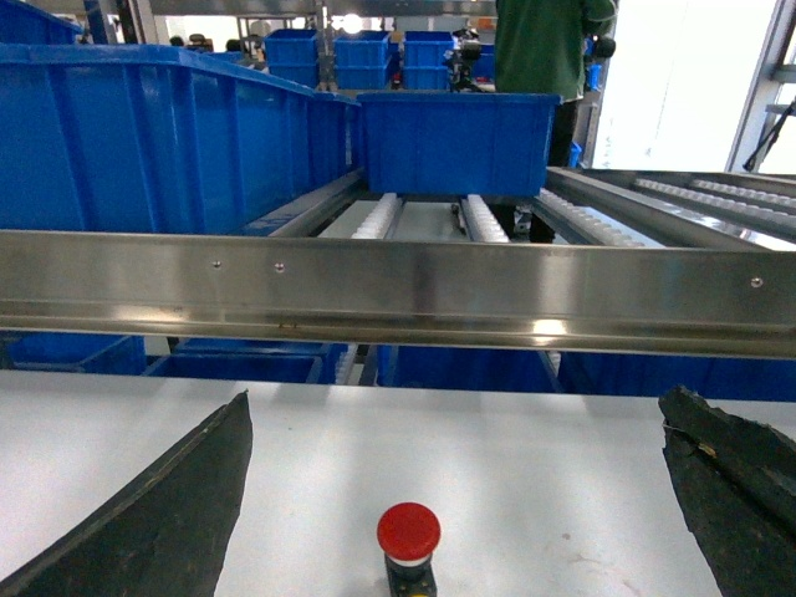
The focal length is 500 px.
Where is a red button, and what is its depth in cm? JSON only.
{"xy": [407, 531], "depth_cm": 29.7}
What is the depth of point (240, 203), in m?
0.544
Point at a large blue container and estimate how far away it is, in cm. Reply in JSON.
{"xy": [147, 137], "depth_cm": 42.0}
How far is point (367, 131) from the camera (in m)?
0.883
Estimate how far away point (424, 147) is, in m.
0.892
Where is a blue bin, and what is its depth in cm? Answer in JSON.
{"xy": [413, 129], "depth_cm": 88.0}
